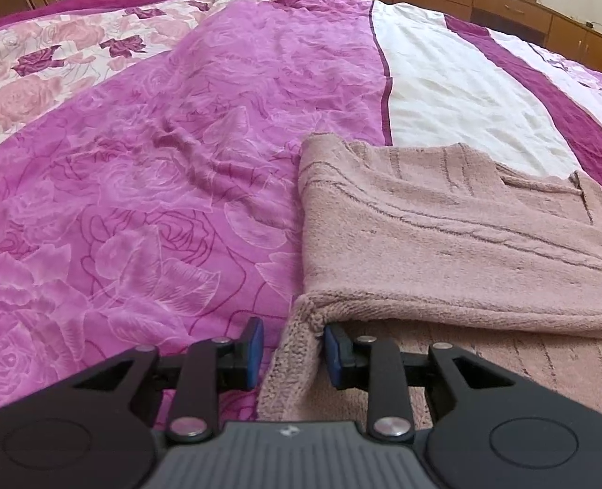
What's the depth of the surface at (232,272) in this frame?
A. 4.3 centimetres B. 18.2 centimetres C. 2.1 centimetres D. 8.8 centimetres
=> B.
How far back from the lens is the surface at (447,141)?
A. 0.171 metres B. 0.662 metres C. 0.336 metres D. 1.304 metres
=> C.
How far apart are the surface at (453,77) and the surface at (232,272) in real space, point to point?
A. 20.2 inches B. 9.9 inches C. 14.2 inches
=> A.
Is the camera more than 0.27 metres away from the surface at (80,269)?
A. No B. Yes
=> A.
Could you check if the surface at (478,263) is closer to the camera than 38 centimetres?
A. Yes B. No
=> A.
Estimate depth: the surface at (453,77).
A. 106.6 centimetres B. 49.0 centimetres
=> B.
